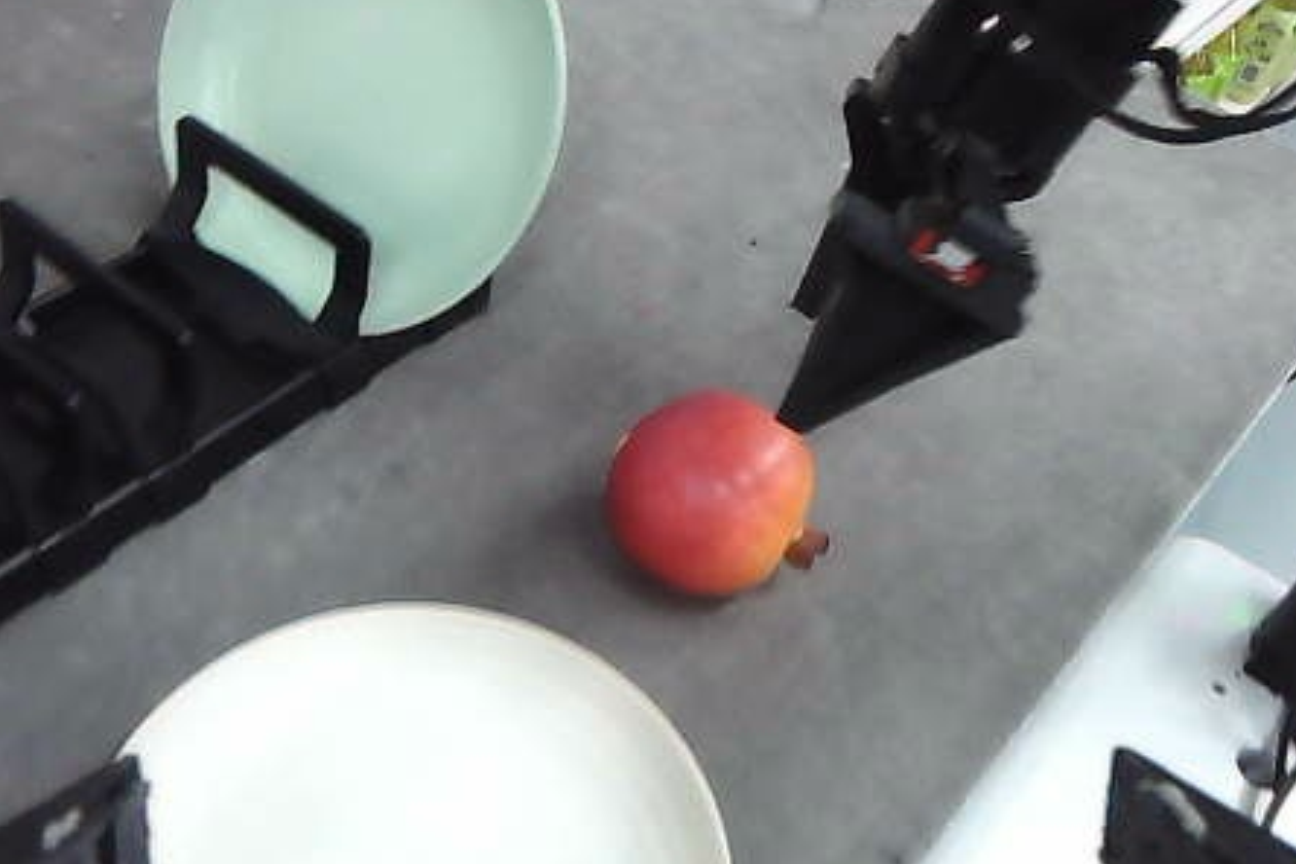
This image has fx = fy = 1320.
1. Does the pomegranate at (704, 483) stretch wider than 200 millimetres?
No.
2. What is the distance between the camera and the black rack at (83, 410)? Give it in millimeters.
454 millimetres.
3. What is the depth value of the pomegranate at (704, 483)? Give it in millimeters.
495 millimetres.
